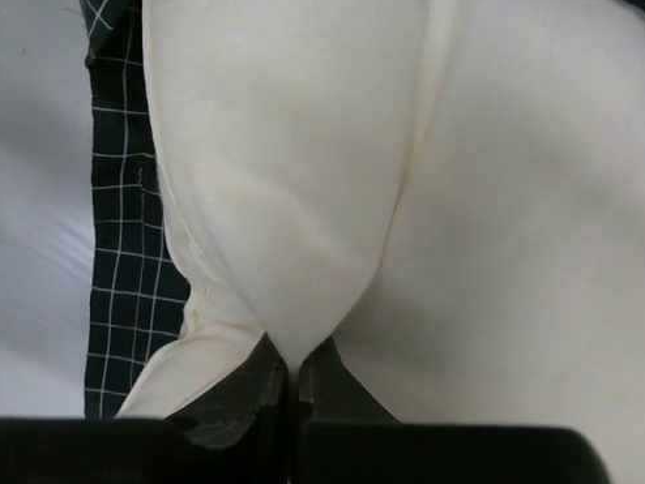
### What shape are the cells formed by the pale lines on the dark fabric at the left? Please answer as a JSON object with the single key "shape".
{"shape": "rectangular"}

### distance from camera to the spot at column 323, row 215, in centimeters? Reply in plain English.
The spot at column 323, row 215 sits 15 centimeters from the camera.

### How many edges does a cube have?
Twelve edges.

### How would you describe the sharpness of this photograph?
Somewhat soft and slightly blurry.

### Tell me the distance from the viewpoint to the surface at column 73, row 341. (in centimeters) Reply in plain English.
The depth of the surface at column 73, row 341 is 22 centimeters.

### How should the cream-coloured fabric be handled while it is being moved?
Keep a gentle but secure grip on it and move it slowly to avoid snagging or excessive creasing.

